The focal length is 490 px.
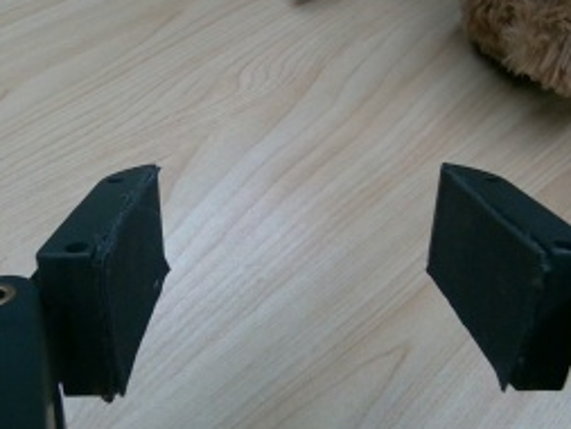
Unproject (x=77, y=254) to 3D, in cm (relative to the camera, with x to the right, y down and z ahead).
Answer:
(-3.2, 0.6, 7.4)

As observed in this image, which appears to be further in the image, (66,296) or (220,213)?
(220,213)

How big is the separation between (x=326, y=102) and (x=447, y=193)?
0.16 meters

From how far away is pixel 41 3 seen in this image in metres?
0.30

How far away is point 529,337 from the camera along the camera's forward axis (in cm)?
8.1

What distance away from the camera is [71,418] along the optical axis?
0.16m

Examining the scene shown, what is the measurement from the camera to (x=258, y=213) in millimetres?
216

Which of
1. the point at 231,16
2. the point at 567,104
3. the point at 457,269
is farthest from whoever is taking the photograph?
the point at 231,16

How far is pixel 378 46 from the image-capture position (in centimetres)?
29.0

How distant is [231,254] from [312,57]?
0.14 m

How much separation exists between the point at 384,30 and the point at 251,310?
19.9cm

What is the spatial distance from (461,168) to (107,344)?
0.08 meters

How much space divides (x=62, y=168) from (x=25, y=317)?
17.6cm

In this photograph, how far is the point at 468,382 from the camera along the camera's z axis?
0.582 feet

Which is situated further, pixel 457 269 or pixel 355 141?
pixel 355 141

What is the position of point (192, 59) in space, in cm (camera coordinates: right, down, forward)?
(-5.3, -8.8, 27.7)

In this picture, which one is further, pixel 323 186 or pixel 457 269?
pixel 323 186

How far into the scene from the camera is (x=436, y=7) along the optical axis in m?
0.32

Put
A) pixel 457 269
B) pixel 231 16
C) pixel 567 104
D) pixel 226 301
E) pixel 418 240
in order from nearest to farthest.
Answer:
pixel 457 269, pixel 226 301, pixel 418 240, pixel 567 104, pixel 231 16

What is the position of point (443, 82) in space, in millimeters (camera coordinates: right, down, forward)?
(87, -73, 273)

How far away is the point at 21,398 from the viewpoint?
0.06 meters

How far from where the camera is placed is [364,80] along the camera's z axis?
27.2cm

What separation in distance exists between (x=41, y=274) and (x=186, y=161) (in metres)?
0.16
